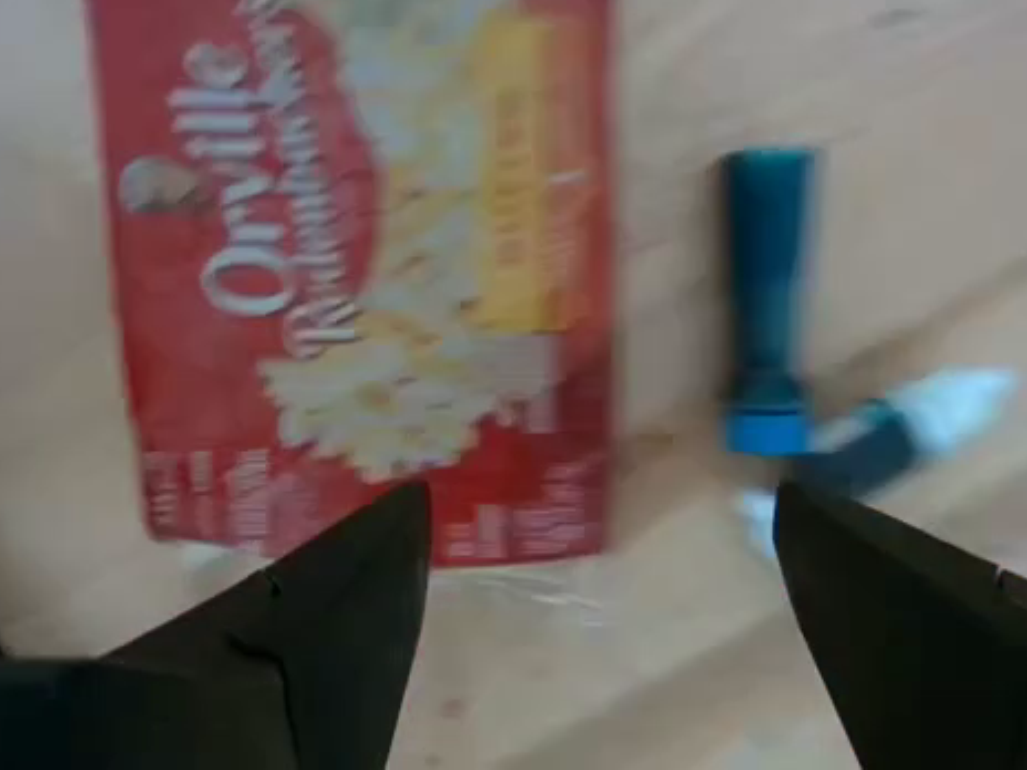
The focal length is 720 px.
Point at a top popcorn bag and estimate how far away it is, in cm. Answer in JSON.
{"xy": [357, 138], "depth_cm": 14.5}
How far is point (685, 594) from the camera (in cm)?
18.5
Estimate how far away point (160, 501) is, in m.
0.158
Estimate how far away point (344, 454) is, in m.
0.155
